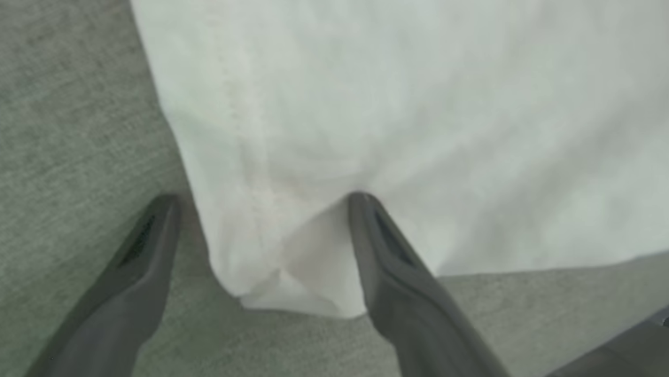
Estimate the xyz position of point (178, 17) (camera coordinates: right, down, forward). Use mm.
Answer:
(-31, -35, 82)

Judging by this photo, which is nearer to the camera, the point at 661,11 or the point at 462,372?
the point at 462,372

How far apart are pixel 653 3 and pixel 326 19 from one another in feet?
0.320

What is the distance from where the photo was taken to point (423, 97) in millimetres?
110

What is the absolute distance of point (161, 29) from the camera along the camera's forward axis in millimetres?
82

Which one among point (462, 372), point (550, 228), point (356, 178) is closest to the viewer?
point (462, 372)

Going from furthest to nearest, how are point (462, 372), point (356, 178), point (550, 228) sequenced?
1. point (550, 228)
2. point (356, 178)
3. point (462, 372)

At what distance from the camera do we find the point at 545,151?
0.423 ft

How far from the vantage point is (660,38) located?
13.8cm

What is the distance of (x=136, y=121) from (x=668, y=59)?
15.0cm

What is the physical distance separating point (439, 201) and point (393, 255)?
36 mm

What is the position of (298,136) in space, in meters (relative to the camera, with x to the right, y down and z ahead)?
(-0.008, -0.012, 0.100)

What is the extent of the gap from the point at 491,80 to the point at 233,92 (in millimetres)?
65

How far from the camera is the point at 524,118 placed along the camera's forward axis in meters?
0.124

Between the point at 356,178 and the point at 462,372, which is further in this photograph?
the point at 356,178

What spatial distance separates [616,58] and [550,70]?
2.4 cm

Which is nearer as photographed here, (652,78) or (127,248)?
(127,248)

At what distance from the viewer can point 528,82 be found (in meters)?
0.122

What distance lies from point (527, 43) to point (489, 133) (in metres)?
0.024

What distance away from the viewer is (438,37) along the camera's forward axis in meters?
0.106

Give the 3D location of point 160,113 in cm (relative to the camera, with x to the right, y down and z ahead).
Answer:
(-3.7, -1.6, 8.7)

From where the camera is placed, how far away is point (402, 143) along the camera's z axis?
11.3 centimetres

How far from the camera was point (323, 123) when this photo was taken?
0.102 m
